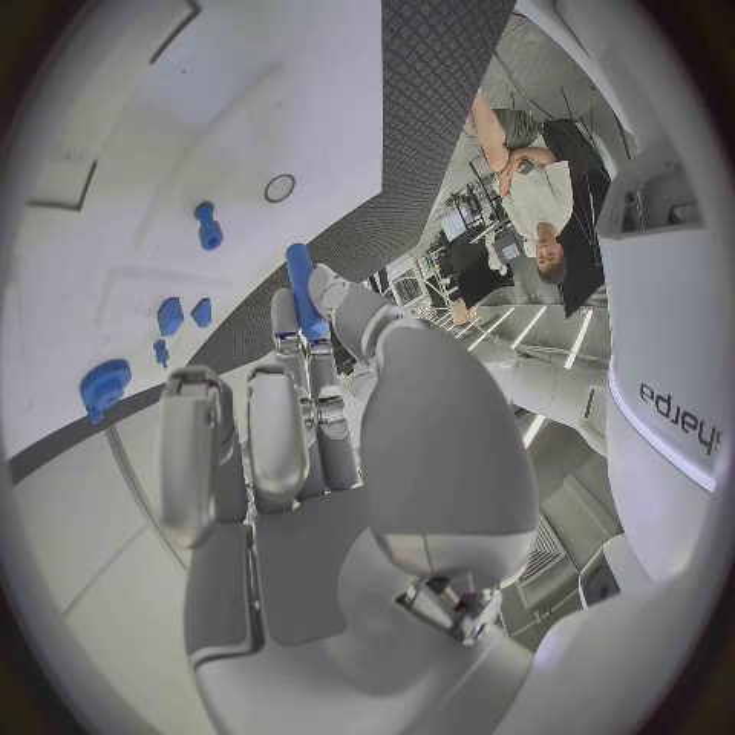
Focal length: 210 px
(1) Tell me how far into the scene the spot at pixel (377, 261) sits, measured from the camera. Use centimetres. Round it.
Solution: 45
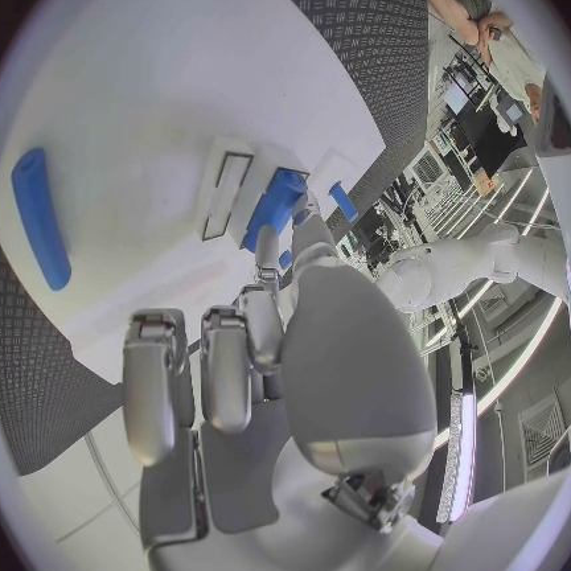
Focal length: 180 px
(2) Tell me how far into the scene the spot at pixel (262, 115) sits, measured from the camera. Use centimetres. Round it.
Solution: 8
